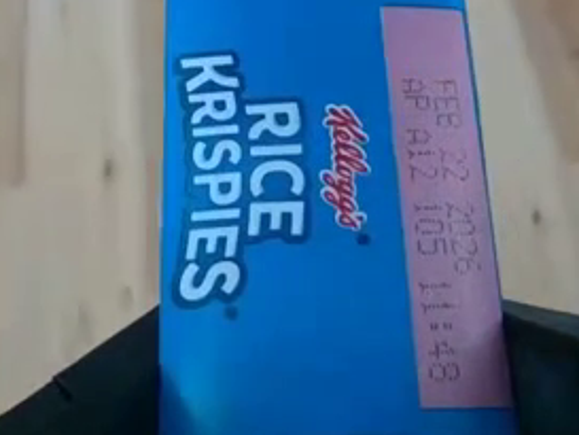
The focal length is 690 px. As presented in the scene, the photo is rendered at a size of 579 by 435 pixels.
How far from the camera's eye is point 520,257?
341mm

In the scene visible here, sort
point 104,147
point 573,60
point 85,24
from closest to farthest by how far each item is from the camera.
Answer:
1. point 573,60
2. point 104,147
3. point 85,24

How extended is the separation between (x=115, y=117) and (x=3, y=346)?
0.145 meters

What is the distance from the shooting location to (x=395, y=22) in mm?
98

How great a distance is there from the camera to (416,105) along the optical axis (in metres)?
0.094

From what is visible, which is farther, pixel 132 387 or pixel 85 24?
pixel 85 24

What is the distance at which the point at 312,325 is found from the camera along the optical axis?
0.272 feet

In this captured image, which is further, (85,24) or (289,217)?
(85,24)

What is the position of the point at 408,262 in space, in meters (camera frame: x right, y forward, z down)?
(0.015, 0.086, 0.006)

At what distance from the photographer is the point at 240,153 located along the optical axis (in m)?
0.090

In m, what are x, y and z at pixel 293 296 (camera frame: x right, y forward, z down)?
(0.000, 0.084, 0.010)

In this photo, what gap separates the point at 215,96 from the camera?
0.093 metres

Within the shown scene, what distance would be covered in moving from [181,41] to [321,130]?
24 mm

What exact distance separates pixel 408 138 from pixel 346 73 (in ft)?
0.041

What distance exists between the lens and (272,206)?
0.287ft

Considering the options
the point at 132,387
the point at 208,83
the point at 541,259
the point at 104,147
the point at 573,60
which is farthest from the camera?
the point at 104,147

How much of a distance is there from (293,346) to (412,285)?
17mm

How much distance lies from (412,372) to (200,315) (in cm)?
2.6

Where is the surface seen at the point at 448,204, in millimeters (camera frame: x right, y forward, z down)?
(20, 90, -2)

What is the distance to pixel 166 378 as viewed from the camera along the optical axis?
0.081 meters

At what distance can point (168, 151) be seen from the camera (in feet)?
0.297

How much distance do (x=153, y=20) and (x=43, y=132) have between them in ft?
0.316

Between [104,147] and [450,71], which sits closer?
[450,71]
